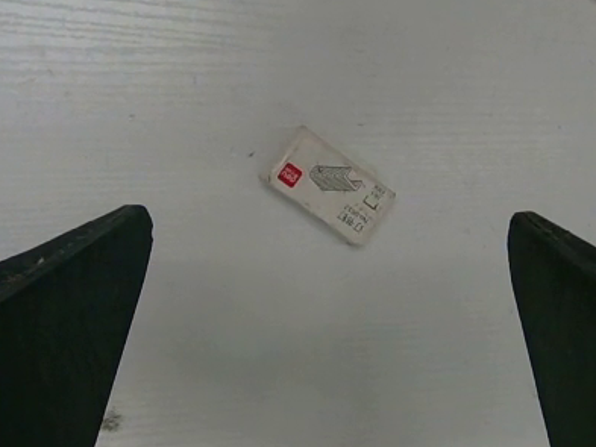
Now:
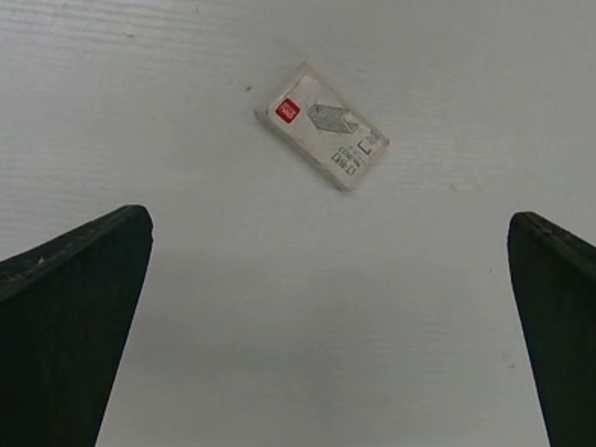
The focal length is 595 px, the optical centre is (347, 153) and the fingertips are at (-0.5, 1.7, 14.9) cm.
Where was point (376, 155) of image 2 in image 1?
[383, 209]
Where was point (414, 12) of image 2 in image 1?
[412, 59]
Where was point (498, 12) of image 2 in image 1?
[498, 48]
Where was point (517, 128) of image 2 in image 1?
[528, 163]
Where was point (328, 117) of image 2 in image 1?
[330, 177]
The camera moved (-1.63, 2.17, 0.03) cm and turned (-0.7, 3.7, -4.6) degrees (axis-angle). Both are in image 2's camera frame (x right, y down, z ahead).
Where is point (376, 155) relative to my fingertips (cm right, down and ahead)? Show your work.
In image 1: (383, 209)
Lens distortion: small
Corrected for the turn = (383, 209) rotated by (0.7, -3.7, 4.6) degrees = (340, 203)
Disparity in y = 203 - 155 = 48 px
Pixels from centre = 203 - 153 = 50 px
Depth = (focal length * move down - pixels from centre * move ahead) / disparity = (595 * 2.17 - 50 * 0.03) / 48 = (1291.15 - 1.5) / 48 = 1289.65 / 48 = 26.9 cm
Right of the camera = (x - centre x) * depth / focal length = (376 - 347) * 26.9 / 595 = 1.3 cm
Down from the camera = (y - centre y) * depth / focal length = (155 - 153) * 26.9 / 595 = 0.1 cm
From the fingertips = (right, down, depth) - fingertips = (1.3, 0.1, 26.9) - (-0.5, 1.7, 14.9) = (1.8, -1.6, 12.0) cm
Is that point where the fingertips would close? no
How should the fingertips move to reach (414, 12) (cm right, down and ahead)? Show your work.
In image 1: (412, 59)
Lens distortion: small
Corrected for the turn = (412, 59) rotated by (0.7, -3.7, 4.6) degrees = (381, 56)
Disparity in y = 56 - 12 = 44 px
Pixels from centre = 56 - 153 = -97 px
Depth = (focal length * move down - pixels from centre * move ahead) / disparity = (595 * 2.17 - (-97) * 0.03) / 44 = (1291.15 - (-2.91)) / 44 = 1294.06 / 44 = 29.4 cm
Right of the camera = (x - centre x) * depth / focal length = (414 - 347) * 29.4 / 595 = 3.3 cm
Down from the camera = (y - centre y) * depth / focal length = (12 - 153) * 29.4 / 595 = -7.0 cm
From the fingertips = (right, down, depth) - fingertips = (3.3, -7.0, 29.4) - (-0.5, 1.7, 14.9) = (3.8, -8.7, 14.5) cm
Is that point where the fingertips would close? no
